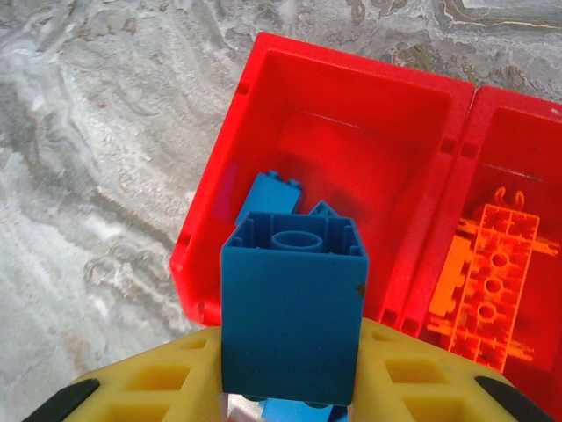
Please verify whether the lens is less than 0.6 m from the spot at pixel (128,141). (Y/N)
Y
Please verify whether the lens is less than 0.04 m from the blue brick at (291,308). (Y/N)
N
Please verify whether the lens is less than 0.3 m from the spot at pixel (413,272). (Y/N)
Y
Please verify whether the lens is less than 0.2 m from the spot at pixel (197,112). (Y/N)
N
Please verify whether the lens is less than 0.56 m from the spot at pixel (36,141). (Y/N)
Y
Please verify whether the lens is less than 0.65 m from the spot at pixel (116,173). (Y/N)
Y
